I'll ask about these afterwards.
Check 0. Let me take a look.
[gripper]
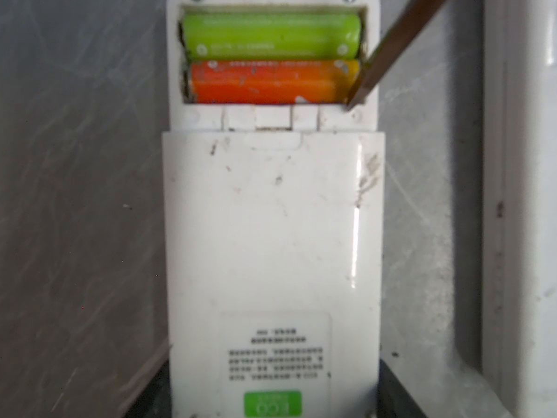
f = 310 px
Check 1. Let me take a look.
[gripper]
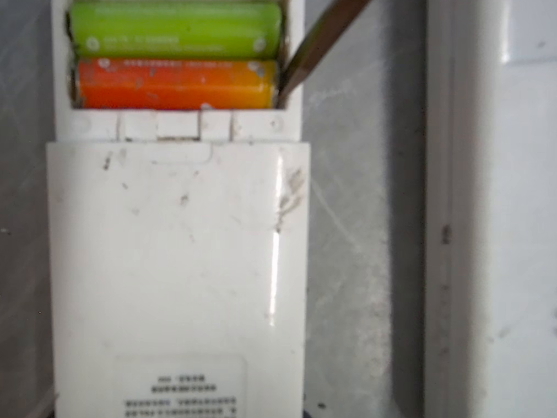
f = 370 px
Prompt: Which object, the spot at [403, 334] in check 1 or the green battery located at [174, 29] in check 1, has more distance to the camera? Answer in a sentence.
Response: That's the spot at [403, 334] in check 1.

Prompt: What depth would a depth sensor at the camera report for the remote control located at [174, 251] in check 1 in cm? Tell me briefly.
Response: Close to 7.2 cm.

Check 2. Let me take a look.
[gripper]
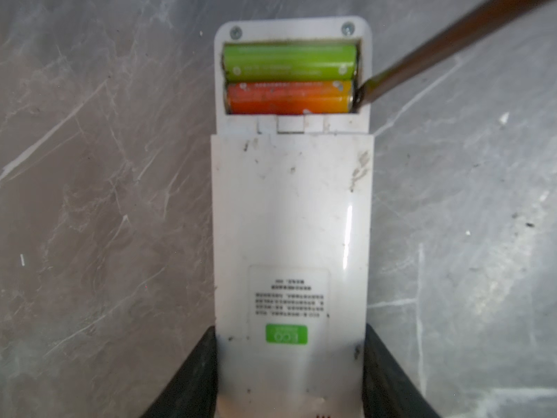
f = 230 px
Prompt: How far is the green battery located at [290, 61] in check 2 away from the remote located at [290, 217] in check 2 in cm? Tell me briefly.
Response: Estimated: 4.8 cm.

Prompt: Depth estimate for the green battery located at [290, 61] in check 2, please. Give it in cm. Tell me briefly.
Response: Depth: 7.6 cm.

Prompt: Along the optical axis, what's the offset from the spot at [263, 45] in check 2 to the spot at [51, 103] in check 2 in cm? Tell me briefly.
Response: Around 7.1 cm, I think.

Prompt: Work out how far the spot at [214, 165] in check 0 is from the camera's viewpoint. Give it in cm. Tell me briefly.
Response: Approximately 7.4 cm.

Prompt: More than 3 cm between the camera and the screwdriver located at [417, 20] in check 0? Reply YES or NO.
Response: YES

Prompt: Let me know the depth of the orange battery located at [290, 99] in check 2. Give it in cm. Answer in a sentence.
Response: It's 7.7 cm away.

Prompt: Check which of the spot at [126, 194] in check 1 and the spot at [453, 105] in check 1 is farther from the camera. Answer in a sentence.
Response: The spot at [453, 105] in check 1 is the more distant one.

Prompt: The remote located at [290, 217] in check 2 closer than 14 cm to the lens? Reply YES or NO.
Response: YES

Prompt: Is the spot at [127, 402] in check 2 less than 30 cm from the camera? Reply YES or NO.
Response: YES

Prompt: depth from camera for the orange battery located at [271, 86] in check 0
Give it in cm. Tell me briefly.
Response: Estimated at 7.5 cm.

